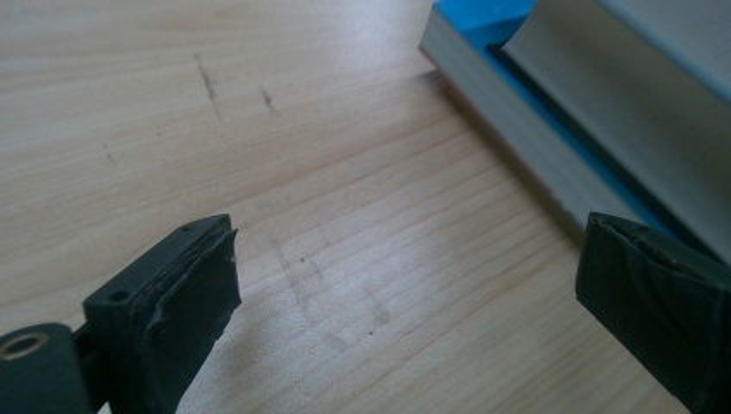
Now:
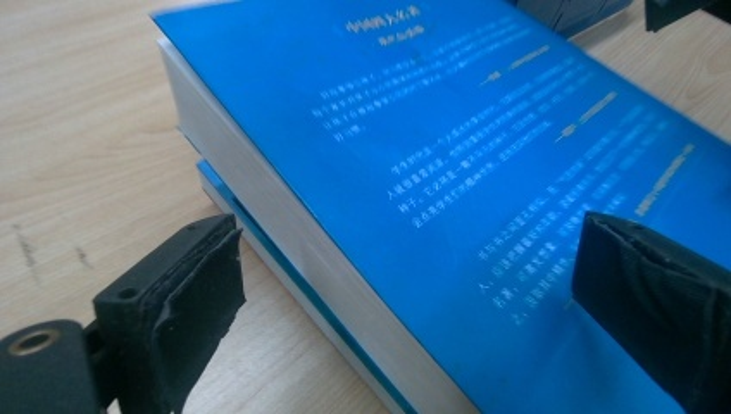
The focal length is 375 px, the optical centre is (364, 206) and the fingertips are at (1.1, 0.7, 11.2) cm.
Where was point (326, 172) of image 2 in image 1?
out of view
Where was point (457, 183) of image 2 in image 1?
out of view
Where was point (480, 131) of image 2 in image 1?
out of view
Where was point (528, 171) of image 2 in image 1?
out of view
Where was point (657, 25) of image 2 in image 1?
out of view
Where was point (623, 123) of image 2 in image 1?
out of view
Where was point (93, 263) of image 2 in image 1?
[280, 110]
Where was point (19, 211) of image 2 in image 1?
[200, 42]
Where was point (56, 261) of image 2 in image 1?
[239, 99]
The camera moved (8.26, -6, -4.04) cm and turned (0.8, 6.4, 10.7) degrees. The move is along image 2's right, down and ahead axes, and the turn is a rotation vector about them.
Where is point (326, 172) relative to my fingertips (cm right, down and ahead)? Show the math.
In image 1: out of view, so can't triangulate
Depth ≈ 11.6 cm
Right of the camera = (x - centre x) · depth / focal length = (326 - 364) · 11.6 / 375 = -1.2 cm
Down from the camera = (y - centre y) · depth / focal length = (172 - 206) · 11.6 / 375 = -1.1 cm
Offset = (right, down, depth) - fingertips = (-1.2, -1.1, 11.6) - (1.1, 0.7, 11.2) = (-2.3, -1.8, 0.4) cm
Between the fingers? maybe
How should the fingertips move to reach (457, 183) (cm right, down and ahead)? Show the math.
In image 1: out of view, so can't triangulate
Depth ≈ 12.4 cm
Right of the camera = (x - centre x) · depth / focal length = (457 - 364) · 12.4 / 375 = 3.1 cm
Down from the camera = (y - centre y) · depth / focal length = (183 - 206) · 12.4 / 375 = -0.8 cm
Offset = (right, down, depth) - fingertips = (3.1, -0.8, 12.4) - (1.1, 0.7, 11.2) = (2.0, -1.5, 1.2) cm
Between the fingers? no
